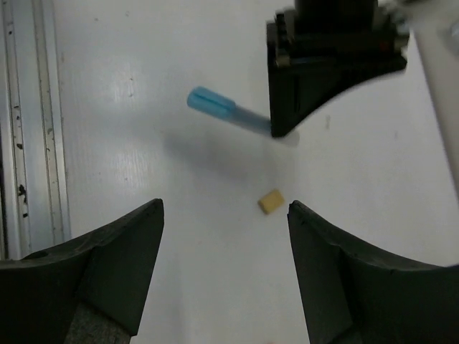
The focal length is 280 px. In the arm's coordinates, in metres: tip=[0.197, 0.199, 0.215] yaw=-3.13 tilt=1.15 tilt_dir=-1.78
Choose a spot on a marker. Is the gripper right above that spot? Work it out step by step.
Marker: at (204, 100)
Going straight down, the gripper lands at: (154, 222)
Offset right in the picture: about 0.018 m
Offset up in the picture: about 0.109 m
Picture right, in the arm's axes = (cos(yaw), sin(yaw)) = (cos(-3.13), sin(-3.13)) = (-1.000, -0.012)
Picture up, in the arm's axes = (-sin(yaw), cos(yaw)) = (0.012, -1.000)
Move = offset right * picture right + offset up * picture up = 0.018 * (-1.000, -0.012) + 0.109 * (0.012, -1.000) = (-0.017, -0.109) m
New position = tip + move = (0.197, 0.199) + (-0.017, -0.109) = (0.180, 0.090) m
Distance to move = sqrt((-0.017)^2 + (-0.109)^2) = 0.110 m
Lined up (within 0.02 m)? 0.110 >= 0.02, so no
